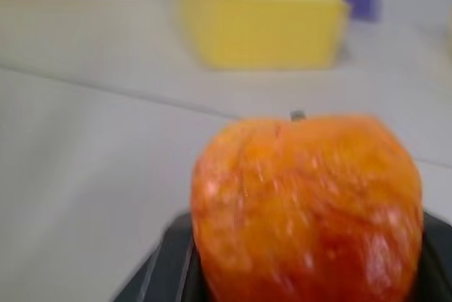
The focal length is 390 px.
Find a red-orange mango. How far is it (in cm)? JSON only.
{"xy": [307, 261], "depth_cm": 5.9}
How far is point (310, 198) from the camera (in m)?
0.061
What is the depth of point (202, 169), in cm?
7.0
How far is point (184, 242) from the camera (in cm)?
6.8
